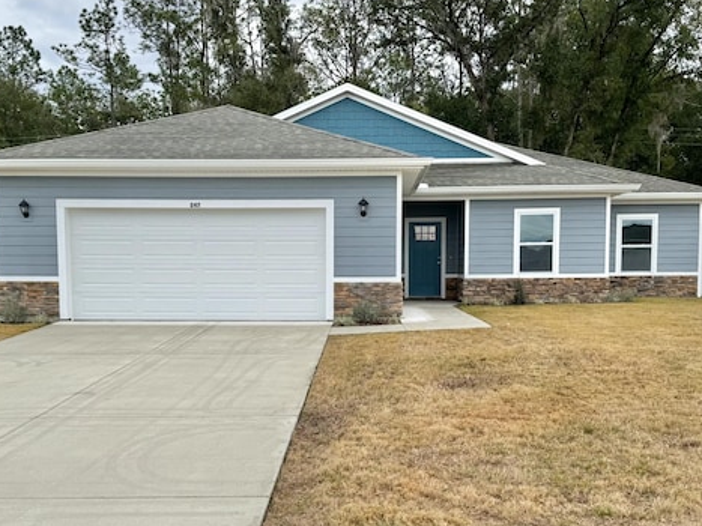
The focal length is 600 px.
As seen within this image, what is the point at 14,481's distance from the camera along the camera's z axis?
3.90 meters

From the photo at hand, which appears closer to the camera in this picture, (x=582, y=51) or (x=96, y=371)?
(x=96, y=371)

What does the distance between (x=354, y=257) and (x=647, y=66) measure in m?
20.6

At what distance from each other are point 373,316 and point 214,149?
4062mm

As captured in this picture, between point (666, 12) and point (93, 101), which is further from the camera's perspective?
point (93, 101)

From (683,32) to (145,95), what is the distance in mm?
25327

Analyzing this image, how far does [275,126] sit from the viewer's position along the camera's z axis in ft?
40.1

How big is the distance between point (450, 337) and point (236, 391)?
3.70m

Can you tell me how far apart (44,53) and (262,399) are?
123 ft

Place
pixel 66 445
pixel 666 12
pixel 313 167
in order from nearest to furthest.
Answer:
1. pixel 66 445
2. pixel 313 167
3. pixel 666 12

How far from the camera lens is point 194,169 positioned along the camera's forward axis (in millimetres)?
10224

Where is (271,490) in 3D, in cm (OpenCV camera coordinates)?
(-48, 139, 366)

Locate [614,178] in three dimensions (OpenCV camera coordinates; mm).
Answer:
(7119, -2293, 16110)

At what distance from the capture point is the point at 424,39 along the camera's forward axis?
2929 cm

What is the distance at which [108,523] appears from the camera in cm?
327

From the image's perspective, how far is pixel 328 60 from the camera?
96.2 ft

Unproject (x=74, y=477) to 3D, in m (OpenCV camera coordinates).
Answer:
(-1.80, 1.39, 3.95)

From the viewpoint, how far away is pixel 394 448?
4.30 meters

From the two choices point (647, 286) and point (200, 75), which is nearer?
point (647, 286)

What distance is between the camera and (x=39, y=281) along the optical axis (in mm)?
10593

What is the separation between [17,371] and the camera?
7.07m

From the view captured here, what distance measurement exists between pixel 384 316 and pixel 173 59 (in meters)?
24.3

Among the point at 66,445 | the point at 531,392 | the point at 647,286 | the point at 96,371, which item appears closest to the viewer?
the point at 66,445
